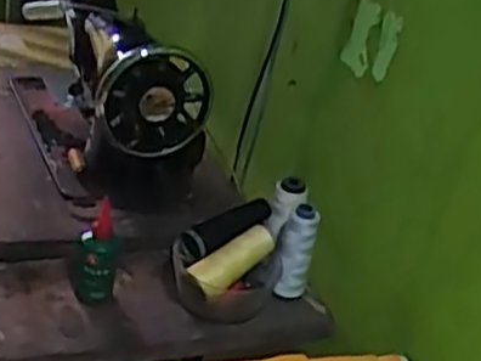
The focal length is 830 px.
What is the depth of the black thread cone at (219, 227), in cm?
94.0
